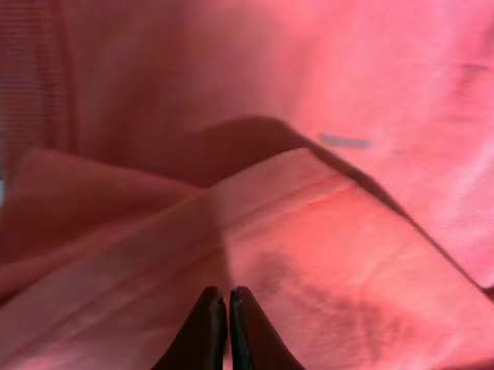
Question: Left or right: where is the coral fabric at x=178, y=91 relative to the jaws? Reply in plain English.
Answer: Hmm, left.

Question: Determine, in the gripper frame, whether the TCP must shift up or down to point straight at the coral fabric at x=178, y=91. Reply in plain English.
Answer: Move up.

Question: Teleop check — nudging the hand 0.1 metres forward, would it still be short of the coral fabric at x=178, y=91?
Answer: No.

